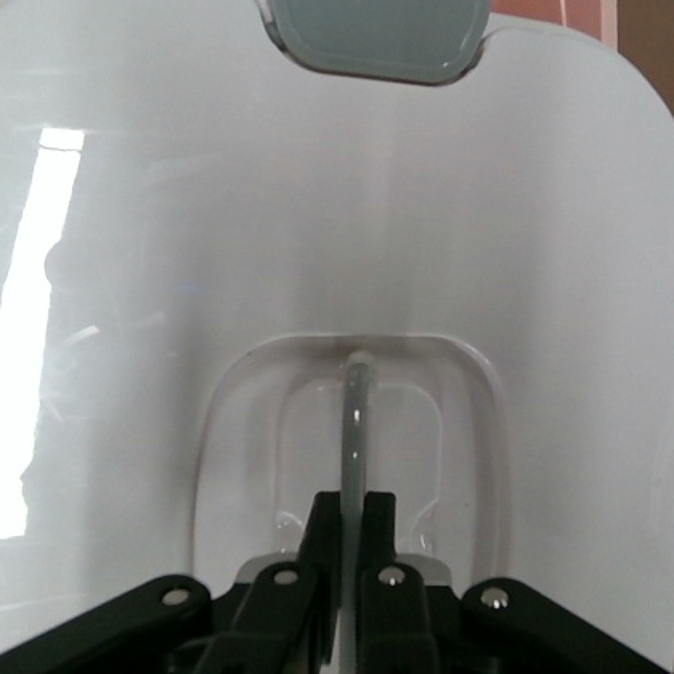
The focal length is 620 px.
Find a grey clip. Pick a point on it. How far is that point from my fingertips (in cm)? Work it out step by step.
Where the fingertips would meet: pixel (352, 531), depth ~ 16.4 cm
Grey clip: pixel (345, 20), depth ~ 17.4 cm
Forward = object depth - fingertip depth = 17.4 - 16.4 = 1.0 cm
Right of the fingertips ~ -0.3 cm
Down from the fingertips ~ -14.0 cm
Total distance = sqrt(forward**2 + right**2 + down**2) = sqrt(1.0**2 + (-0.3)**2 + (-14.0)**2) = 14.0 cm
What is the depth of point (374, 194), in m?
0.187
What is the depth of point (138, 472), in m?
0.176
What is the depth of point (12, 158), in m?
0.159
